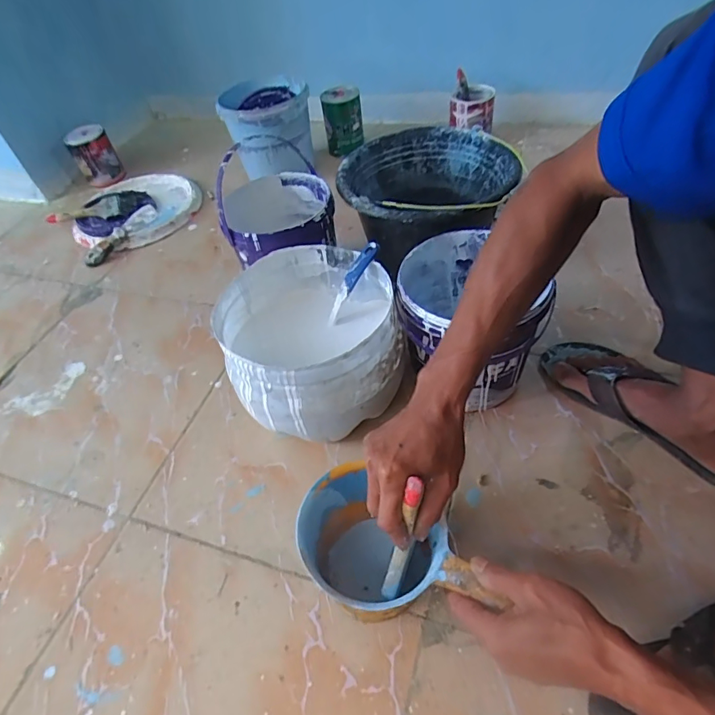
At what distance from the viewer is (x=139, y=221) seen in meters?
1.016

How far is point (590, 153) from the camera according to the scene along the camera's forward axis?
1.215 ft

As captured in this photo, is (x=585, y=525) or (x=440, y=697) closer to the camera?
(x=440, y=697)

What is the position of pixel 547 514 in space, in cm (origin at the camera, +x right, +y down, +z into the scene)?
(22.8, 18.8, 54.0)

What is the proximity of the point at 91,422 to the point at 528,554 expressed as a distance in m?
0.654

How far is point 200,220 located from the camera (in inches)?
41.20

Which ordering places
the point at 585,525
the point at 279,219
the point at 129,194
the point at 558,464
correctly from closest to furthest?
the point at 585,525
the point at 558,464
the point at 279,219
the point at 129,194

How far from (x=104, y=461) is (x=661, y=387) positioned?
0.759m

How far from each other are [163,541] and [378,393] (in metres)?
0.329

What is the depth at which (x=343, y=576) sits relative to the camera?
1.633 feet

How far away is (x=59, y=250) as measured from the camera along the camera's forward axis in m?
1.000

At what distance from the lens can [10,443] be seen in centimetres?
69.4

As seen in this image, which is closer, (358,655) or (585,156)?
(585,156)

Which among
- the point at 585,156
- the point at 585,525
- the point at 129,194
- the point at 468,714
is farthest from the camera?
the point at 129,194

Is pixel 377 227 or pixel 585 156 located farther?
pixel 377 227

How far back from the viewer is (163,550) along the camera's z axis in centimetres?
56.0

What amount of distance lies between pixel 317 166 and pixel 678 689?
1146 mm

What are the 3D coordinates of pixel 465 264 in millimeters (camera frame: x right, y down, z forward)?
(156, -135, 649)

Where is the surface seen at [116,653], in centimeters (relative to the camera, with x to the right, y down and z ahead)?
(-26.4, 32.5, 49.4)

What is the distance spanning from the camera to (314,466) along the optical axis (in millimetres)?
622

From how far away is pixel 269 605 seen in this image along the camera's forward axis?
0.509m

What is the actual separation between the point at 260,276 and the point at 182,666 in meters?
0.471

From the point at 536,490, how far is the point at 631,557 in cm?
11.7
